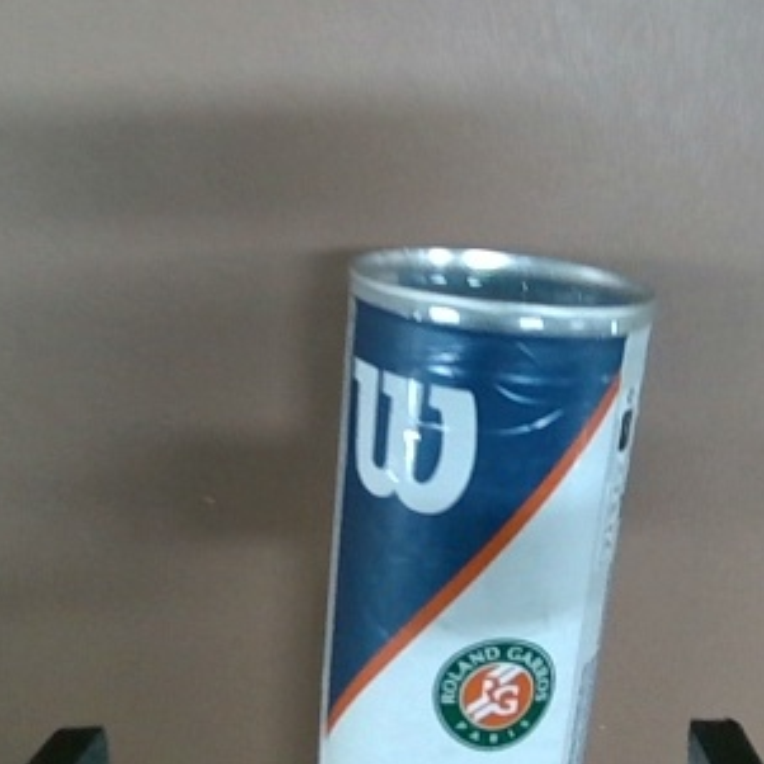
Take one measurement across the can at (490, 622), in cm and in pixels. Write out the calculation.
Physical size ≈ 6.9 cm
Edge pixels: (328, 612), (602, 630)
Size in pixels = sqrt((602 - 328)^2 + (630 - 612)^2) = 275 px
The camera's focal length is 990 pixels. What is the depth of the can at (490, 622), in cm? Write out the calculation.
Depth = focal length * physical size / size in pixels = 990 * 6.9 / 275 = 24.8 cm
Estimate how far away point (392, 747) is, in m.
0.243
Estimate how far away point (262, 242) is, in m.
0.274
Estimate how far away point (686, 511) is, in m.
0.299
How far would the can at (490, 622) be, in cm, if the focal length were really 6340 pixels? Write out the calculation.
Depth = focal length * physical size / size in pixels = 6340 * 6.9 / 275 = 159.1 cm
